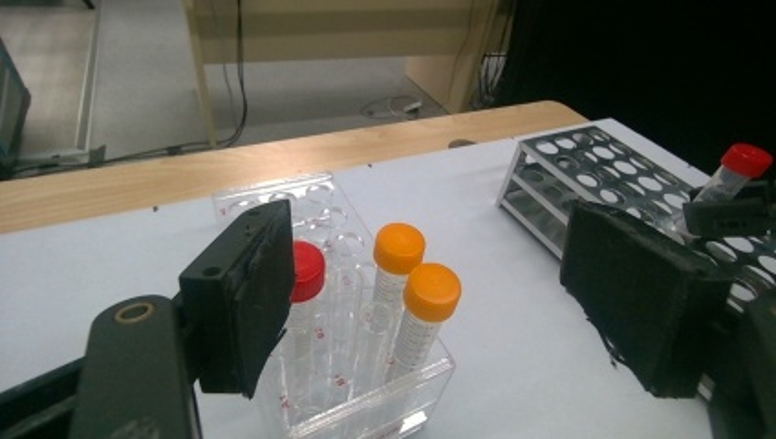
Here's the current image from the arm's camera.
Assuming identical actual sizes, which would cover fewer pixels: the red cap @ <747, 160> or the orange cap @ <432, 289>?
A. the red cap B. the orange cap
A.

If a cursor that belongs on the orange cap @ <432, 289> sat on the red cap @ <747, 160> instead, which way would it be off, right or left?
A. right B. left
A.

